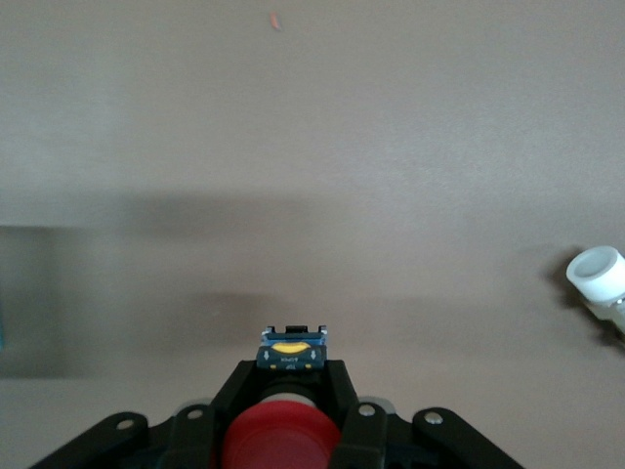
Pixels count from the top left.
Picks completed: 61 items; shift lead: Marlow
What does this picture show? A black gripper with a rounded red part holds a small dark blue and yellow object over a plain greyish surface, with a white-capped item at the right edge.
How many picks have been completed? 61 items have been picked.
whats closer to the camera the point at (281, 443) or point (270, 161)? The point at (281, 443).
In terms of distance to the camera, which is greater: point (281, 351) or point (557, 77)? Point (557, 77).
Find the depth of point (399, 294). 276 mm.
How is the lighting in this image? Dim, with soft shadows.
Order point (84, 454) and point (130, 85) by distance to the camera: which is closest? Point (84, 454).
